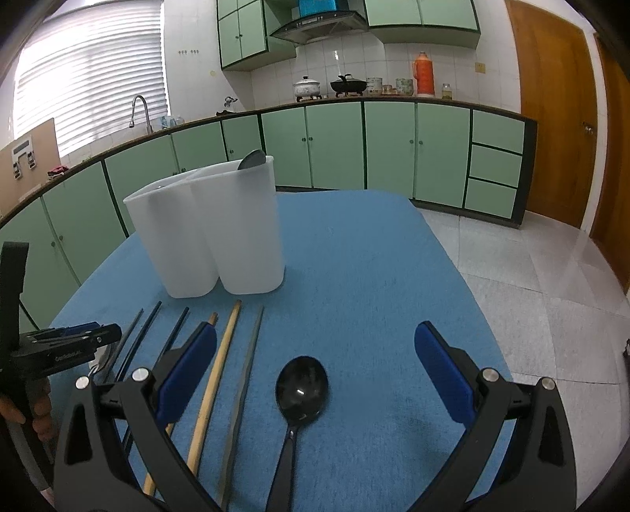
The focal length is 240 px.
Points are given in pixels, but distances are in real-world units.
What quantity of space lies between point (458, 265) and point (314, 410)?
1.136 metres

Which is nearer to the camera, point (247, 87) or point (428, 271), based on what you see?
point (428, 271)

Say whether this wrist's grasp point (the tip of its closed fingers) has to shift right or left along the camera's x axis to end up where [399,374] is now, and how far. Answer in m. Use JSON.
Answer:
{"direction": "right", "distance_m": 0.057}

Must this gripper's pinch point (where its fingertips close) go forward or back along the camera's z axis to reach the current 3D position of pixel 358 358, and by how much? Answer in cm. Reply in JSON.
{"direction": "forward", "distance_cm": 3.7}

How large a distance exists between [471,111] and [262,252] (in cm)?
156.0

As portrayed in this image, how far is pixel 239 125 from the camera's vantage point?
1669 mm

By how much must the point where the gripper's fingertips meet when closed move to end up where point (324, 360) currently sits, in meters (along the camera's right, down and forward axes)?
(0.005, 0.039, 0.039)

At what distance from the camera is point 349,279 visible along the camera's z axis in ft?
0.797

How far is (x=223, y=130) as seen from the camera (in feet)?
5.085

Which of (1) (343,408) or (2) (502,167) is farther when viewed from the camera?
(2) (502,167)

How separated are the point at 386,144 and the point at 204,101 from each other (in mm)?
1728

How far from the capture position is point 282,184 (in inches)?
83.05

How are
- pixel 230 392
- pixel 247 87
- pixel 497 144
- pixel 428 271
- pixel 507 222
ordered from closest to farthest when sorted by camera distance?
1. pixel 230 392
2. pixel 428 271
3. pixel 497 144
4. pixel 507 222
5. pixel 247 87

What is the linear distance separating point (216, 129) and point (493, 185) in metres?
1.955

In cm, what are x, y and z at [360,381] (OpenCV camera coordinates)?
(3.0, 8.5, 15.1)

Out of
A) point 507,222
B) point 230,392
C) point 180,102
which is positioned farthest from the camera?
point 180,102

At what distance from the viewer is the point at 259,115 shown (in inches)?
70.63

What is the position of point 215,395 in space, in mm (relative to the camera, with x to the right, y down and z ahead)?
(-73, 100, 145)

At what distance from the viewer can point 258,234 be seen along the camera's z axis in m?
0.203

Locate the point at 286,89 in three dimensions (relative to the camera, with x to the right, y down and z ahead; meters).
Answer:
(-0.309, -1.741, 2.048)

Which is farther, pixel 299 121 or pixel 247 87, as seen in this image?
pixel 247 87

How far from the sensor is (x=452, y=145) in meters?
1.231

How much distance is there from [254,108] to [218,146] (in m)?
1.181

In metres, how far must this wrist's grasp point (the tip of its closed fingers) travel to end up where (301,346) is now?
0.062

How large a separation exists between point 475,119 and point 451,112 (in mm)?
154

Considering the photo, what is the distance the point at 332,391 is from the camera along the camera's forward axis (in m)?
0.146

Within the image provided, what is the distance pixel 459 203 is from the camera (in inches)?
55.32
